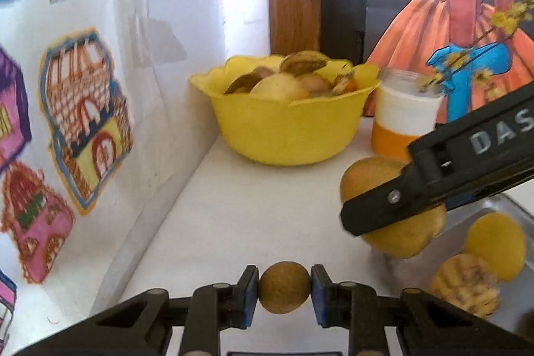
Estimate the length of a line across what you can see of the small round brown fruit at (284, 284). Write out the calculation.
True span ≈ 2.6 cm
Endpoints: (284, 261), (284, 313)
Span in the image = 313 − 261 = 52 px
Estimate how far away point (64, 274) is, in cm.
12.7
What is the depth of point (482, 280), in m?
0.147
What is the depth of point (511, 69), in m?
0.532
